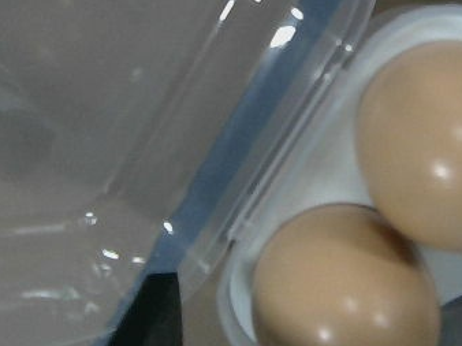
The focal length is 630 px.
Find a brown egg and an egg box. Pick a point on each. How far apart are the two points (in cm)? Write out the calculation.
Brown egg: at (345, 297), depth ≈ 12.7 cm
Egg box: at (119, 3), depth ≈ 16.9 cm
Difference across the image ≈ 8.7 cm
Depth difference = 16.9 − 12.7 = 4.2 cm
Total distance = √(difference across the image² + depth difference²) = √(8.7² + 4.2²) = 9.7 cm
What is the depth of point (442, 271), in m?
0.154
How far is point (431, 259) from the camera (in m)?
0.153
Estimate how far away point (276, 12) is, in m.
0.171
